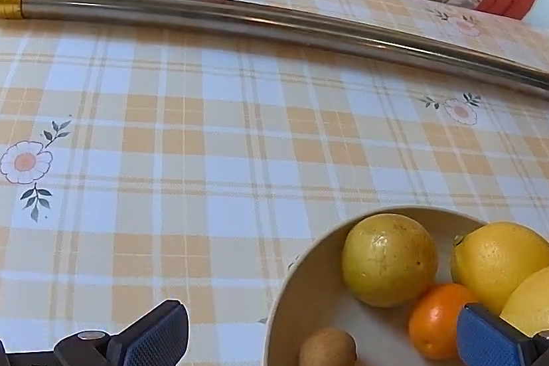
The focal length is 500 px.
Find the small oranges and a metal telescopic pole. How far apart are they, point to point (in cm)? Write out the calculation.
Small oranges: at (439, 320), depth ≈ 22.1 cm
Metal telescopic pole: at (330, 21), depth ≈ 36.6 cm
Difference across the image ≈ 19.5 cm
Depth difference = 36.6 − 22.1 = 14.5 cm
Distance = √(difference across the image² + depth difference²) = √(19.5² + 14.5²) = 24.3 cm
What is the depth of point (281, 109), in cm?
32.9
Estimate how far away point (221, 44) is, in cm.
35.3
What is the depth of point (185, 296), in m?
0.227
